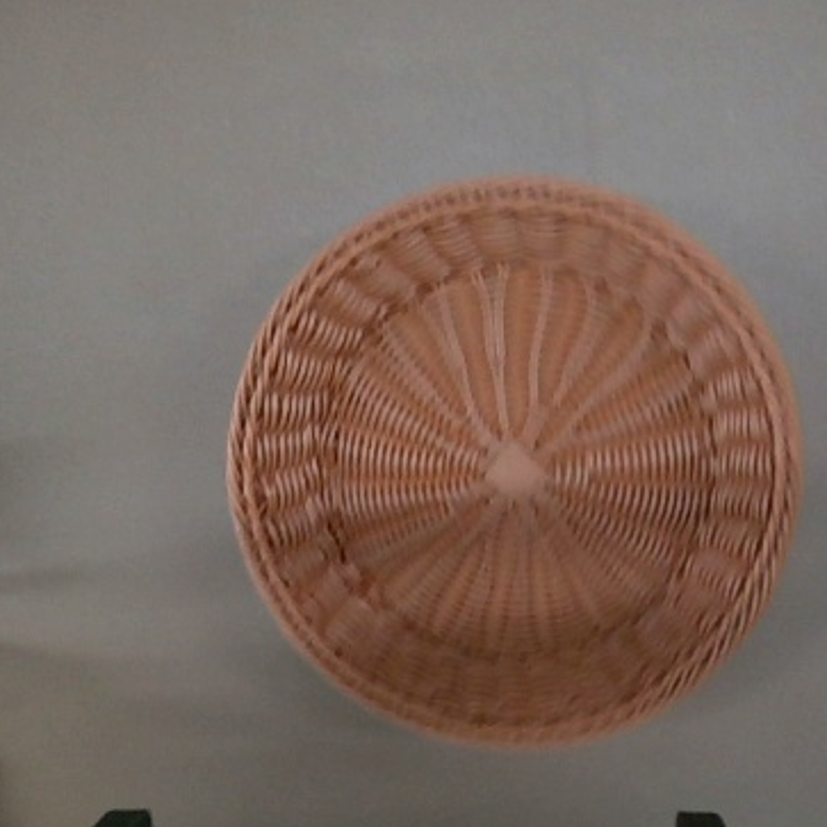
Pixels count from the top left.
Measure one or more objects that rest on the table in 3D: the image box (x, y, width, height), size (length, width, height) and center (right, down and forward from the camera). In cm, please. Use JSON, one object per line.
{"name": "round wicker basket", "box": [228, 178, 572, 567], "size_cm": [28.3, 28.2, 5.9], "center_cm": [5.3, 3.0, 47.8]}

